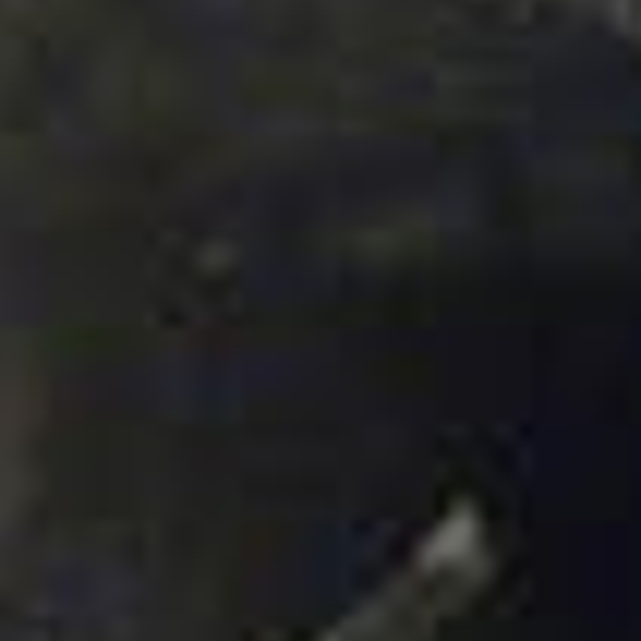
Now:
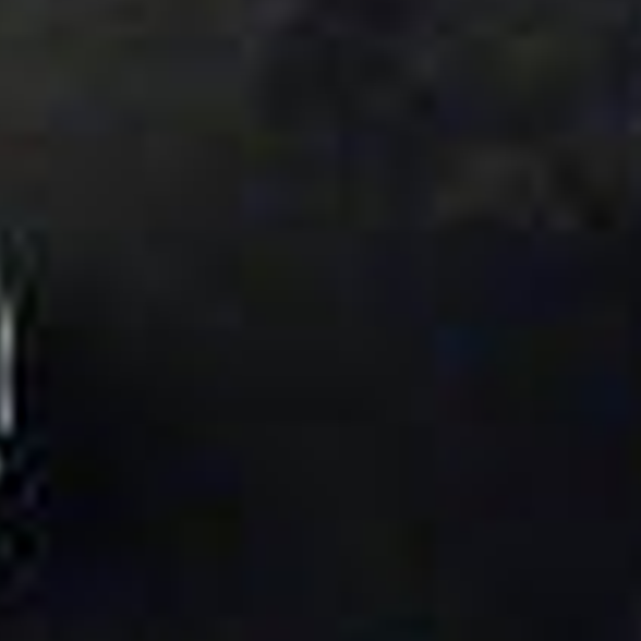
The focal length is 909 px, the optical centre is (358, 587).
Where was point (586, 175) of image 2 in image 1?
[248, 221]
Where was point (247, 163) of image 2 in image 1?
[34, 182]
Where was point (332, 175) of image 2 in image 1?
[84, 200]
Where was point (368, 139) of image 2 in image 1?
[116, 175]
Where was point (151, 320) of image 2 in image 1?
out of view
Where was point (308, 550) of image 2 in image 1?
out of view
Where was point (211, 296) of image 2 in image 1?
out of view
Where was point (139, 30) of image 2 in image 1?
out of view
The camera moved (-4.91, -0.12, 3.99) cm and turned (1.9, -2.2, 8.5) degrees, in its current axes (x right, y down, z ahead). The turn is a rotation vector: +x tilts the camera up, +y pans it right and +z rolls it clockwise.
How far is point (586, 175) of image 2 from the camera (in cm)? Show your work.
In image 1: (248, 221)
Lens distortion: too large to triangulate
Estimated depth ≈ 10.5 cm
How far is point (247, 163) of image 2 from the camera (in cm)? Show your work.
In image 1: (34, 182)
Lens distortion: too large to triangulate
Estimated depth ≈ 12.1 cm
